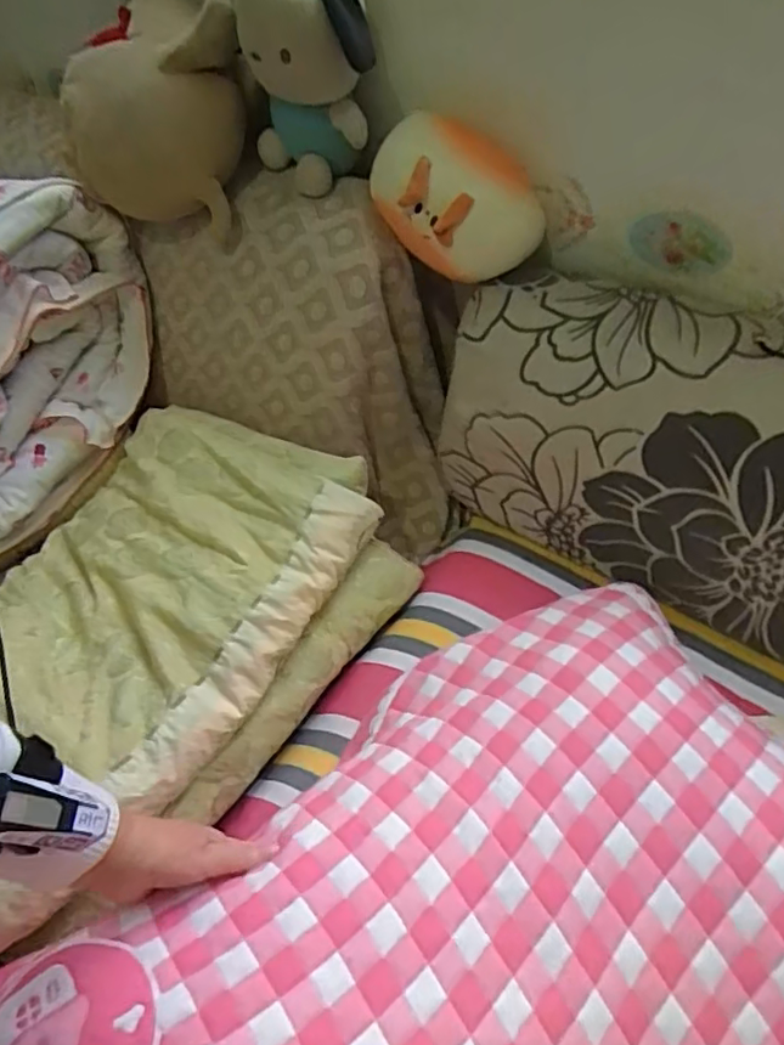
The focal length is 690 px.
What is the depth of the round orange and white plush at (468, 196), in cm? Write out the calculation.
Endpoints: (390, 131), (527, 260)
True size: about 20.3 cm
Size in the image = sqrt((527 - 390)^2 + (260 - 131)^2) = 188 px
Depth = focal length * true size / size in the image = 690 * 20.3 / 188 = 74.5 cm
